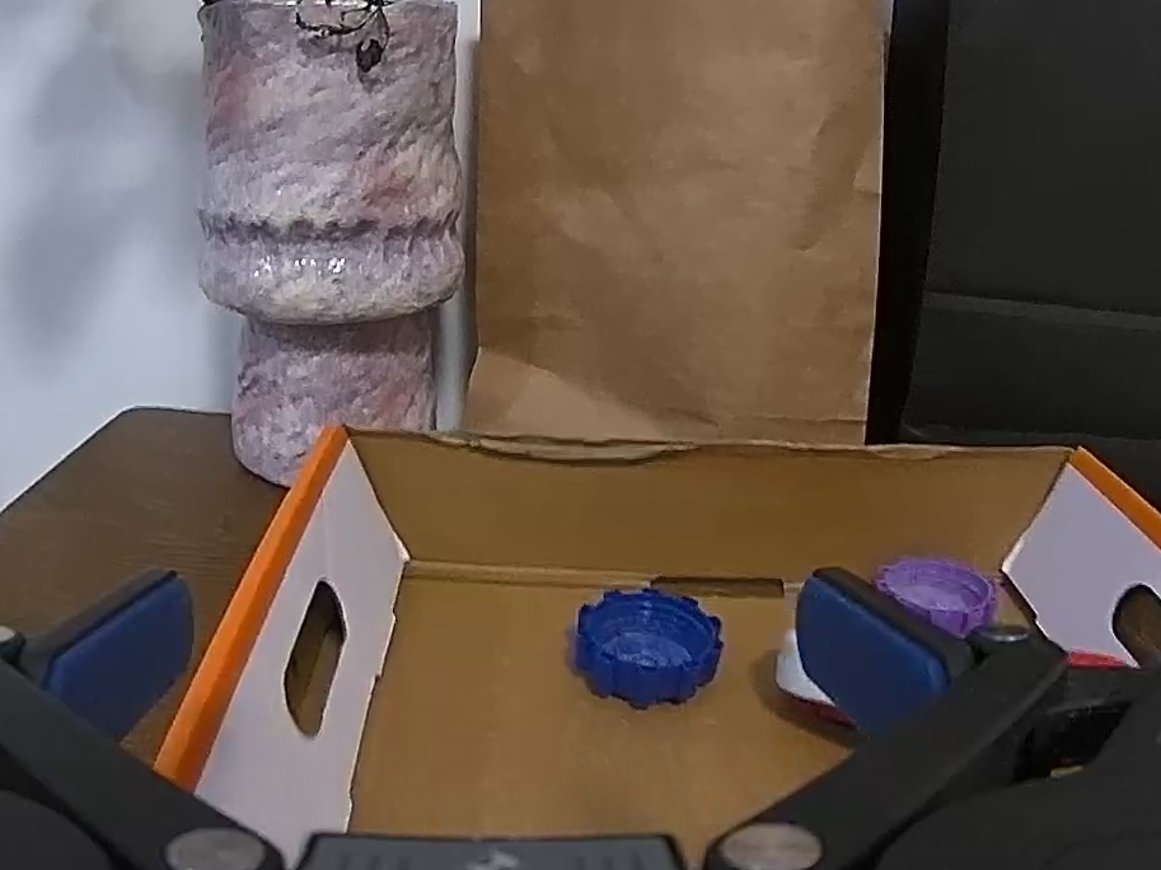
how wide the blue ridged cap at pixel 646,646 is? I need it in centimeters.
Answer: Probably around 5.5 cm.
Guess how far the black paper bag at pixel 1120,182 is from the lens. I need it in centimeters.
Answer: I'd estimate 37.2 cm.
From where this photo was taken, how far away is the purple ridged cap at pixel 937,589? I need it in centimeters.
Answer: Around 35.0 cm.
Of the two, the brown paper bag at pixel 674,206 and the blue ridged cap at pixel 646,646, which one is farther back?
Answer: Probably the brown paper bag.
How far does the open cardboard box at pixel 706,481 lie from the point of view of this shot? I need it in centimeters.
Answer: Somewhere near 38.1 cm.
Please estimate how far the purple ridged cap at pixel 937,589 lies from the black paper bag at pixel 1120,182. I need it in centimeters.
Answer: That's roughly 21.0 cm.
